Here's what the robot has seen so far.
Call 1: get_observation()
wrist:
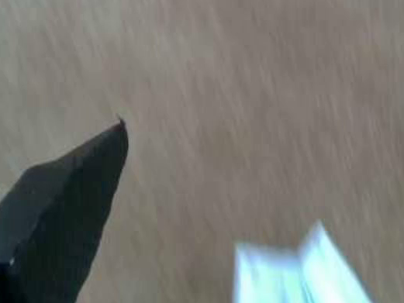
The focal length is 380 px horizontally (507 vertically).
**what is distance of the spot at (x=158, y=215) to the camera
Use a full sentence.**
In this image, the depth of the spot at (x=158, y=215) is roughly 0.303 m.

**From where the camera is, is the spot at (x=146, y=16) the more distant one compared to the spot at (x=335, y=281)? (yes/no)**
Yes

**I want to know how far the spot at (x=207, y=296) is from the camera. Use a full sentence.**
The spot at (x=207, y=296) has a depth from the camera of 0.279 m.

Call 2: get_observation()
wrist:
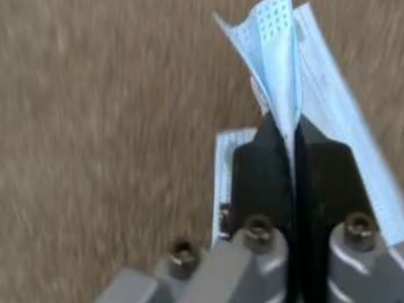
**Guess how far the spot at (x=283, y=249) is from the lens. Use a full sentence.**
The camera sees the spot at (x=283, y=249) at a depth of 0.092 m.

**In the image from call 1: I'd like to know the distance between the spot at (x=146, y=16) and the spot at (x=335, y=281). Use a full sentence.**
The vector from the spot at (x=146, y=16) to the spot at (x=335, y=281) has a length of 0.253 m.

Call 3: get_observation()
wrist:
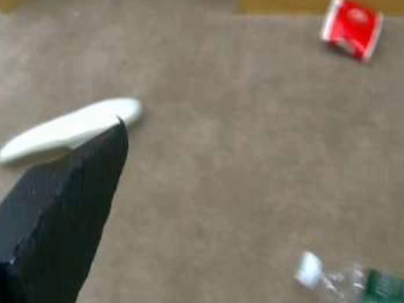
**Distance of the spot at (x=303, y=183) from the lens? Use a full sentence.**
Measured from the camera, the spot at (x=303, y=183) is 0.602 m away.

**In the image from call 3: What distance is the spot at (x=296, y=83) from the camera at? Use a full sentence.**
The estimated depth of the spot at (x=296, y=83) from the camera is 0.745 m.

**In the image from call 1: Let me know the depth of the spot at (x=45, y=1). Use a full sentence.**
From where the picture was taken, the spot at (x=45, y=1) is about 0.389 m away.

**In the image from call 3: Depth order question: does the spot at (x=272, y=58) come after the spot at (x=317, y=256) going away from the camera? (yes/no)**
Yes

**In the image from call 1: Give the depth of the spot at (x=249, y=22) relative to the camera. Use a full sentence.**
Relative to the camera, the spot at (x=249, y=22) sits at a depth of 0.358 m.

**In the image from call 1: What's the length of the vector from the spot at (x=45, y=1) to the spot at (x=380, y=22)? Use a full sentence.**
Going straight from the spot at (x=45, y=1) to the spot at (x=380, y=22) covers 0.329 m.

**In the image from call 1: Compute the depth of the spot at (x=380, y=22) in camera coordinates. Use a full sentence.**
The spot at (x=380, y=22) lies at roughly 0.343 m from the camera.

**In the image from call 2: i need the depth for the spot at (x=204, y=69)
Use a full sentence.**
The range from the camera to the spot at (x=204, y=69) is 0.166 m.

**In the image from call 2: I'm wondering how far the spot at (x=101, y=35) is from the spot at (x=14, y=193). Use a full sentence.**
Measured in 3D, the distance from the spot at (x=14, y=193) to the spot at (x=101, y=35) is 0.062 m.

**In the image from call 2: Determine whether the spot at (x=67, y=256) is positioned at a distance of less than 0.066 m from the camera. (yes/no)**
No

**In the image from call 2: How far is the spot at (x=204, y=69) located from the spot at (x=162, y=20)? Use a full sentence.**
Between the spot at (x=204, y=69) and the spot at (x=162, y=20), the distance is 0.027 m.

